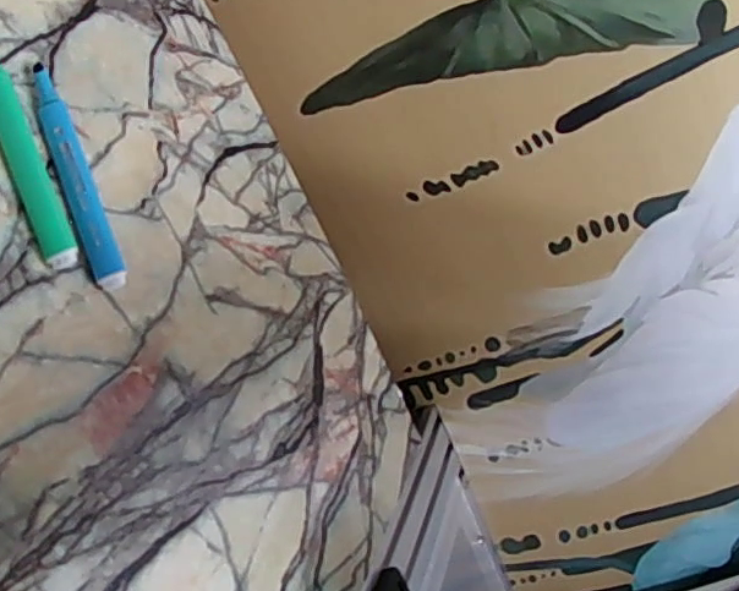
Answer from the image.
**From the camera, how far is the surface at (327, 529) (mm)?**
Looks like 500 mm.

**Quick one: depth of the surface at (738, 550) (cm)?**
Estimated at 73.3 cm.

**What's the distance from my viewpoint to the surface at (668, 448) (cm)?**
It's about 71.6 cm away.

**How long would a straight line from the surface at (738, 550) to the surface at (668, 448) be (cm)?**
About 15.0 cm apart.

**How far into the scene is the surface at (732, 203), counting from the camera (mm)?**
Approximately 625 mm.

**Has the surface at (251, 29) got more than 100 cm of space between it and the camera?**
no

